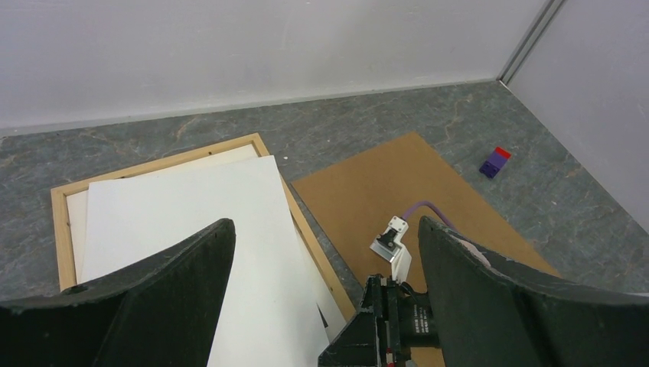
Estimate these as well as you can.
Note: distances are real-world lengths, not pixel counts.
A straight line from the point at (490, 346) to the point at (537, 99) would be 94 centimetres long.
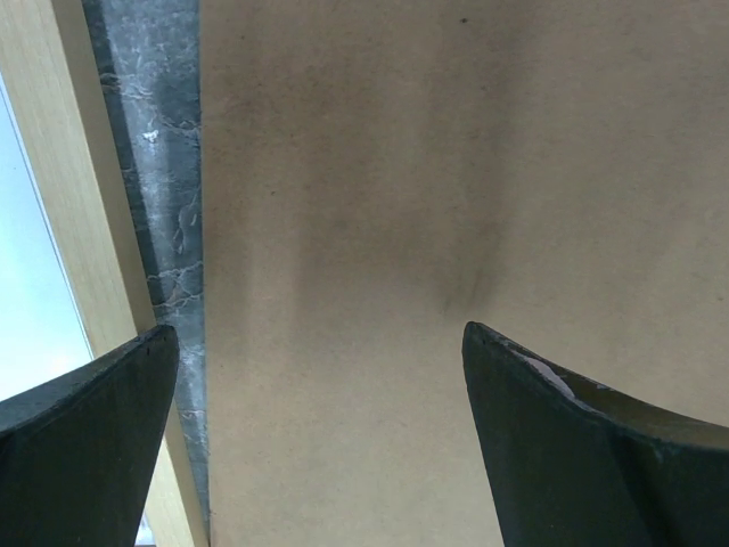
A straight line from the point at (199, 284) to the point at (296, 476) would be 9 centimetres long.
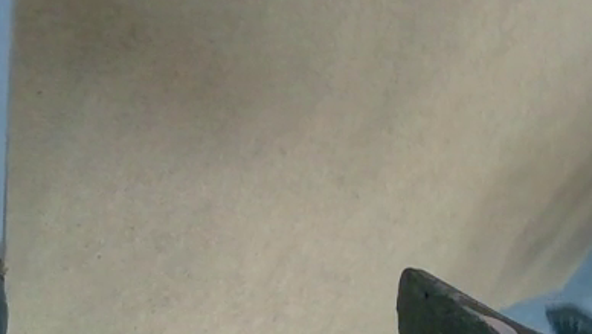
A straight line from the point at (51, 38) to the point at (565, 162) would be 22 centimetres long.
